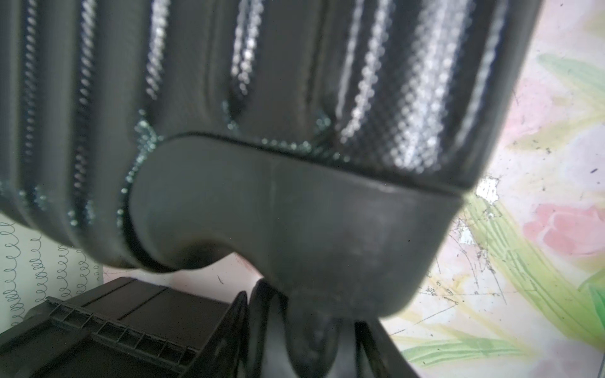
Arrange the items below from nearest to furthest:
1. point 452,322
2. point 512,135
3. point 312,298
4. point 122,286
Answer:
point 312,298 < point 512,135 < point 452,322 < point 122,286

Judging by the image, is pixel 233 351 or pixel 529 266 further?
pixel 529 266

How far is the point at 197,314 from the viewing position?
0.299 m

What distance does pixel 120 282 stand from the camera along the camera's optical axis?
36.1 cm

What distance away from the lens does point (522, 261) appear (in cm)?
22.6

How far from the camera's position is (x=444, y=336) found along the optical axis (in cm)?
25.5

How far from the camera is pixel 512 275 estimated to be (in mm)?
230

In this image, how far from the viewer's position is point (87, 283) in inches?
15.45

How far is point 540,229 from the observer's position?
0.219 metres

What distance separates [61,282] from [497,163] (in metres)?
0.652

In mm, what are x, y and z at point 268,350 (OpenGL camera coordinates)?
(-9, -46, -63)

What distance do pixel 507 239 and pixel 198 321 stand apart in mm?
383

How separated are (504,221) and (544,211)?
3.6 centimetres

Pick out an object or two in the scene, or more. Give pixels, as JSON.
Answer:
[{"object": "suitcase", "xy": [392, 97]}]

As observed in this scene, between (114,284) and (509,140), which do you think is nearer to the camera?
(509,140)

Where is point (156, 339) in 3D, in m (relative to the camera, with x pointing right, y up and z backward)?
(-0.166, -0.168, -0.245)

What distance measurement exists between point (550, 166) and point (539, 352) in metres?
0.191

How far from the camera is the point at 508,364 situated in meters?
0.240
